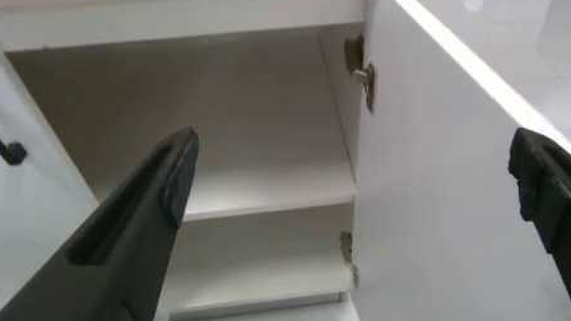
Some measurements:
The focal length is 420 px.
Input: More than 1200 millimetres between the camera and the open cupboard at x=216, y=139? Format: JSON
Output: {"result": false}
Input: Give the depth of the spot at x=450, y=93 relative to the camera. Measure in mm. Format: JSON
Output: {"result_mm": 290}
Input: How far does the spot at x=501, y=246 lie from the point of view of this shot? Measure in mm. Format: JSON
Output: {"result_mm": 264}
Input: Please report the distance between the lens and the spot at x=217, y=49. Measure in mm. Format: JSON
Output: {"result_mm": 917}
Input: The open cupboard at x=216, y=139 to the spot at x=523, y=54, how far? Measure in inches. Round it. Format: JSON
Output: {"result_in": 42}
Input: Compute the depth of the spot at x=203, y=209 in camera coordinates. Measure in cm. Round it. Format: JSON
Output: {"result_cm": 64}
